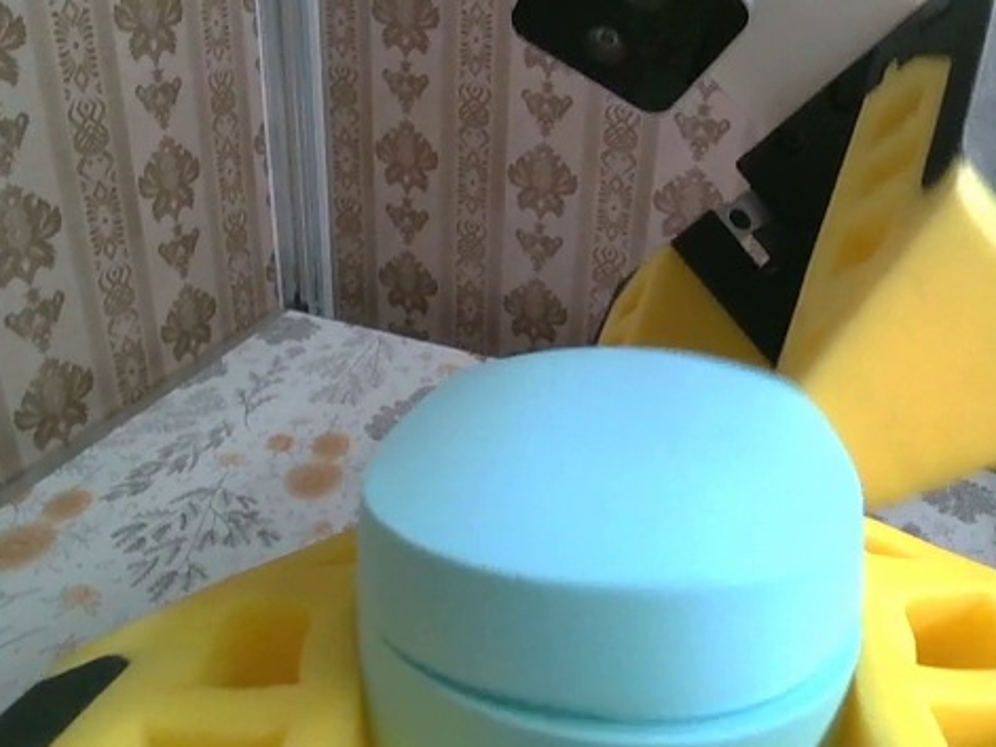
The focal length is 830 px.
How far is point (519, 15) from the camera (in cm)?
17.3
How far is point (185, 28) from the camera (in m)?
0.677
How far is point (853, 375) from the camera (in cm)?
9.1
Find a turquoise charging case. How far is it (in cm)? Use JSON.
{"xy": [610, 538], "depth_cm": 5.0}
